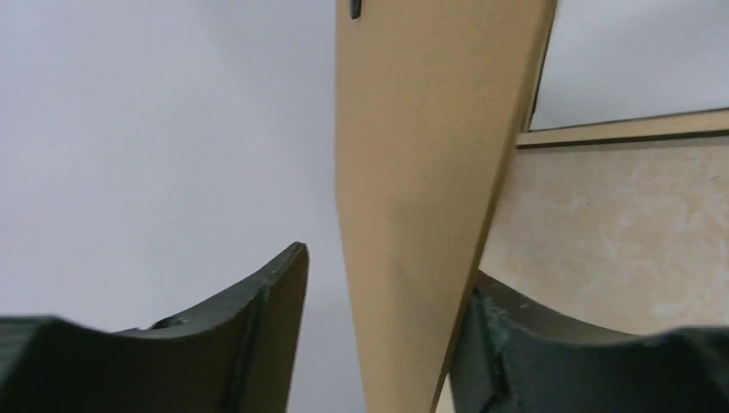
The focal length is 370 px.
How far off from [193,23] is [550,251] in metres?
0.57

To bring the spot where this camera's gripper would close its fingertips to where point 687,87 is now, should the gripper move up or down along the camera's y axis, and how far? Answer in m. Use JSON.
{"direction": "up", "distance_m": 0.129}

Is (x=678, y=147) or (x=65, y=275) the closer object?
(x=678, y=147)

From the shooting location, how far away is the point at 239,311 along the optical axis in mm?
81

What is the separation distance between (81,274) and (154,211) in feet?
0.41

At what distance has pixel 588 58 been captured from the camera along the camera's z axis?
436 millimetres

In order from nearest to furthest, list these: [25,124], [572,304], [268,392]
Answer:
[268,392], [572,304], [25,124]

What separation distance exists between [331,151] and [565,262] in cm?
39.1

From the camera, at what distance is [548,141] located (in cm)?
44.6

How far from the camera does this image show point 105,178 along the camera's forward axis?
0.51 m

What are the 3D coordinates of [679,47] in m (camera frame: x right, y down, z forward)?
(0.295, -0.151, 0.350)

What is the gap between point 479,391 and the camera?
9.0cm

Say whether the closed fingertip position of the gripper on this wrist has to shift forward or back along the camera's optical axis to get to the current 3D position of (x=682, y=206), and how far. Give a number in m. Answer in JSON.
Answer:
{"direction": "forward", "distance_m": 0.176}

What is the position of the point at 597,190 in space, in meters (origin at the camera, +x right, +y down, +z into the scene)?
(0.245, -0.017, 0.398)

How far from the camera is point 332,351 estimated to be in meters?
0.66

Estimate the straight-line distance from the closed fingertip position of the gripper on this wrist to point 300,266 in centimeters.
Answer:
3.0

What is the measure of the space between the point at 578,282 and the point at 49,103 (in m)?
0.68

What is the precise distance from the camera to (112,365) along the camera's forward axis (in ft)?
0.14

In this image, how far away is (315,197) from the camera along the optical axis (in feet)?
2.06

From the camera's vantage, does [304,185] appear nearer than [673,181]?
No

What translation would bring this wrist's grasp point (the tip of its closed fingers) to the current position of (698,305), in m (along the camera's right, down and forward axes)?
(0.270, 0.063, 0.153)

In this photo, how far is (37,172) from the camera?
47.5cm

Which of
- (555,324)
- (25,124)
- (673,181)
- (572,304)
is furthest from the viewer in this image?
(25,124)

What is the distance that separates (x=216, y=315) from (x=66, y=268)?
56.6cm

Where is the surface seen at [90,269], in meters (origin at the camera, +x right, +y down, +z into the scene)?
(-0.387, 0.087, 0.507)

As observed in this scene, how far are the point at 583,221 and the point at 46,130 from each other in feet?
2.19
